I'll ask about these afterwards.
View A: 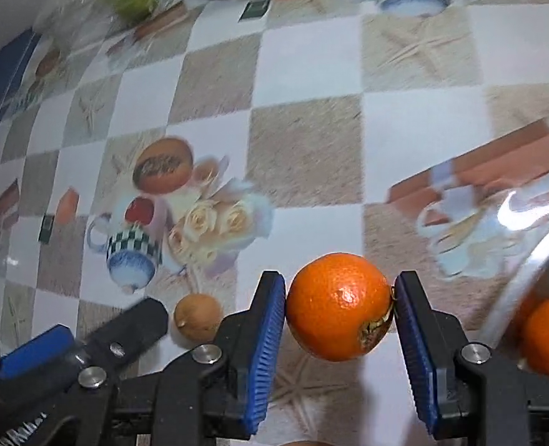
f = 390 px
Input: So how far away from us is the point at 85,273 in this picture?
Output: 25.1 centimetres.
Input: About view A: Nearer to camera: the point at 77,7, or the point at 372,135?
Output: The point at 372,135.
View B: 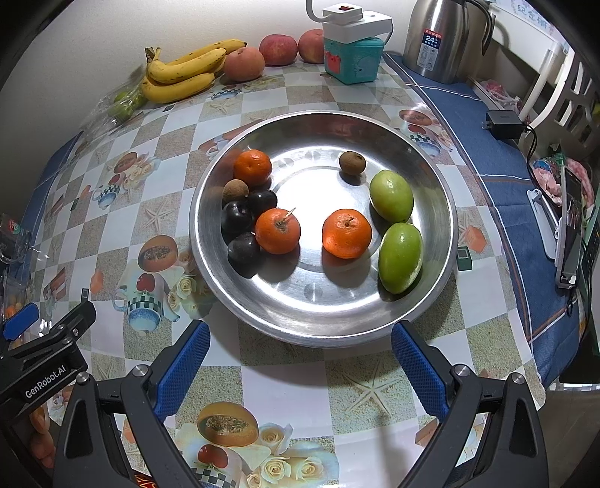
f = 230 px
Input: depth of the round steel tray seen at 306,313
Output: 17.7 centimetres.
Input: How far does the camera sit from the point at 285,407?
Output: 15.0 centimetres.
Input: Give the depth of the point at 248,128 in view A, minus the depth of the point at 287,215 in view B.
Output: 4.7 centimetres.
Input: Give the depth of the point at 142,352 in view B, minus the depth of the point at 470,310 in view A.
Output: 2.4 centimetres.
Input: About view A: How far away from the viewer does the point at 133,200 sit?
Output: 24.5 centimetres.
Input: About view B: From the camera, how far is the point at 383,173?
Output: 18.5 centimetres.
